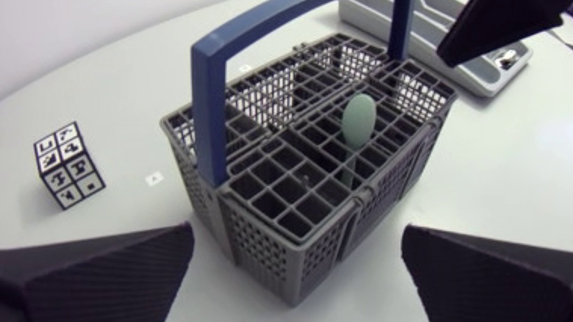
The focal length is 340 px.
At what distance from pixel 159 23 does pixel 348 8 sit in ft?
1.272

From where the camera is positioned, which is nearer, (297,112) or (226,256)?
(297,112)

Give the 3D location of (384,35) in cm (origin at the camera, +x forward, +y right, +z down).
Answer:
(55.5, 17.2, -21.9)

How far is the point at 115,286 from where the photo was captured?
0.211 feet

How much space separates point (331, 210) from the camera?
0.202m

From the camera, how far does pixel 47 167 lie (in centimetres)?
28.8

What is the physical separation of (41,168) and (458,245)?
1.187 feet

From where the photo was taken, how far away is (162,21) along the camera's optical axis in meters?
0.647

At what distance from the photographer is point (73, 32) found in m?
0.517

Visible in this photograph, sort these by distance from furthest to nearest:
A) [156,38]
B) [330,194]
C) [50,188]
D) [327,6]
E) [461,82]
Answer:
[327,6]
[156,38]
[461,82]
[50,188]
[330,194]

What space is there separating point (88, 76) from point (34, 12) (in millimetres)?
167

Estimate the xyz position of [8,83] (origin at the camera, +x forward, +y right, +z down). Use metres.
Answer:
(0.471, -0.521, -0.136)

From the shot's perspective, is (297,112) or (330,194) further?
(297,112)

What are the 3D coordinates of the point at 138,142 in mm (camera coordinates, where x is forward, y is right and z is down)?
(397, -184, -21)

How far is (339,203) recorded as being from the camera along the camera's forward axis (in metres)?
0.214

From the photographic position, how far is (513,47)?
591mm

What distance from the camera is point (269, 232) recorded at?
0.197 metres

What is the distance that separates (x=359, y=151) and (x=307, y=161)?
0.123 feet

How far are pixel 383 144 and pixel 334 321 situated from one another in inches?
5.95

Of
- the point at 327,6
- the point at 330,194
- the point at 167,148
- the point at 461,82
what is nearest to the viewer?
the point at 330,194

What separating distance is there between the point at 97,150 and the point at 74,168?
8.7cm

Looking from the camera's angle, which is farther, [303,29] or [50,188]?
[303,29]

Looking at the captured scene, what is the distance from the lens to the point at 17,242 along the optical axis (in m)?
0.291
